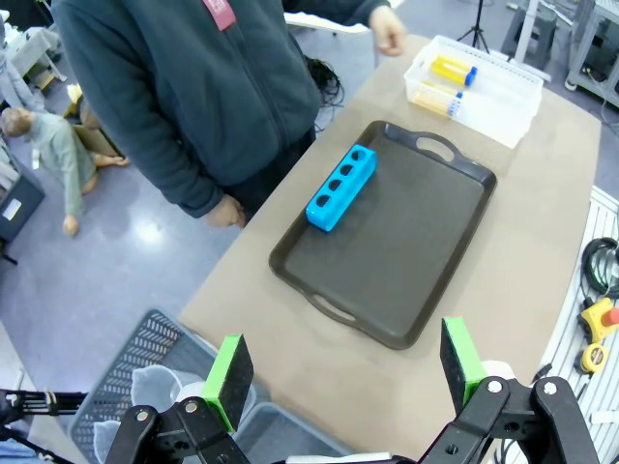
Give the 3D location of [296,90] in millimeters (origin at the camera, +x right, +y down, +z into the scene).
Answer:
(-31, -295, 661)

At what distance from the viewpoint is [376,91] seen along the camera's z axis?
0.779 meters

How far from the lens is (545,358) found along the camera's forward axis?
0.601 metres

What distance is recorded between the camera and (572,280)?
0.651m

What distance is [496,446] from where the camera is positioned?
44.9 cm

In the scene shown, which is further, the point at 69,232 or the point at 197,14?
the point at 69,232

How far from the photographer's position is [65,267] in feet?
5.958

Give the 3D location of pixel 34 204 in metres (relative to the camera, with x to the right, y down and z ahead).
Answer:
(-2.109, -0.252, 2.067)

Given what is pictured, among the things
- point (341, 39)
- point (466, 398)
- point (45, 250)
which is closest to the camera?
point (466, 398)

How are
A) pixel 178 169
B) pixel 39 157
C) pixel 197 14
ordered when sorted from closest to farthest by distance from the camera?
pixel 197 14 → pixel 178 169 → pixel 39 157

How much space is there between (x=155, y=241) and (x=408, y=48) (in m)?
1.564

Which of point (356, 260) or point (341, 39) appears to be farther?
point (341, 39)

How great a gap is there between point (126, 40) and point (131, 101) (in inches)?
4.03

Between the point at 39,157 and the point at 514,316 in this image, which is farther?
the point at 39,157

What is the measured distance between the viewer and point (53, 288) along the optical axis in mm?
1769

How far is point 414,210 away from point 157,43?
524 millimetres

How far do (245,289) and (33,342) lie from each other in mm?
1999

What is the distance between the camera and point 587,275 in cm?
63.4

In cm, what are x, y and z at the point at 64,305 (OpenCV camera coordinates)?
(-147.9, 40.8, 170.5)

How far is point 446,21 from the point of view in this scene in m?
2.174

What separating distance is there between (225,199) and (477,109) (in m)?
0.569

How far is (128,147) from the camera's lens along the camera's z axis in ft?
1.772

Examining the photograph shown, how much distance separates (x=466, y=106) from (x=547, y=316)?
17.51 inches
